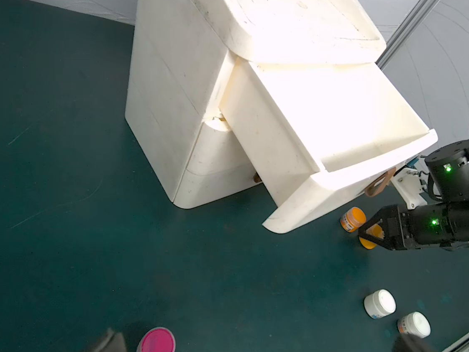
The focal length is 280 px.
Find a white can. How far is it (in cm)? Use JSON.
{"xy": [412, 325], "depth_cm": 42.5}
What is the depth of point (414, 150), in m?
0.311
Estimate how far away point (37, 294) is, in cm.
27.6
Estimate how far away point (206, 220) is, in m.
0.400
